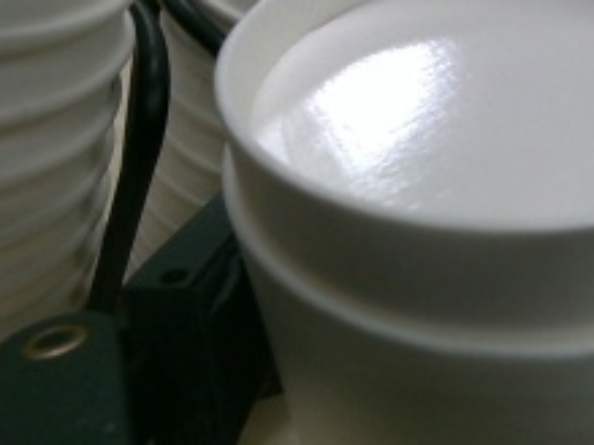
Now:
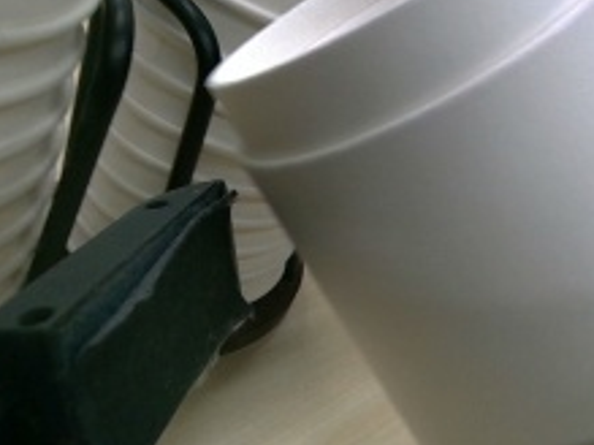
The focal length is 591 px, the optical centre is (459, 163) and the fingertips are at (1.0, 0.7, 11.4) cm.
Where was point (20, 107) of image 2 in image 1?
[55, 174]
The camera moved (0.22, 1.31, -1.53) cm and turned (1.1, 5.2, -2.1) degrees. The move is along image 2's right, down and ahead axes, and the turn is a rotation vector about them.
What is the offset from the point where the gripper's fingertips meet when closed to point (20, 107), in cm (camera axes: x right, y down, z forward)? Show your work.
Same point in image 1: (55, 174)
Lens distortion: small
With the camera's turn undone = (55, 174) rotated by (-1.1, -5.2, 2.1) degrees = (-30, 170)
Disparity in y = 170 - 107 = 63 px
Pixels from centre = 170 - 163 = 7 px
Depth = (focal length * move down - pixels from centre * move ahead) / disparity = (591 * 1.31 - 7 * (-1.53)) / 63 = (774.21 - (-10.71)) / 63 = 784.92 / 63 = 12.5 cm
Right of the camera = (x - centre x) * depth / focal length = (20 - 459) * 12.5 / 591 = -9.3 cm
Down from the camera = (y - centre y) * depth / focal length = (107 - 163) * 12.5 / 591 = -1.2 cm
Offset = (right, down, depth) - fingertips = (-9.3, -1.2, 12.5) - (1.0, 0.7, 11.4) = (-10.3, -1.9, 1.1) cm
If I closed now, would that point be between the fingertips? no
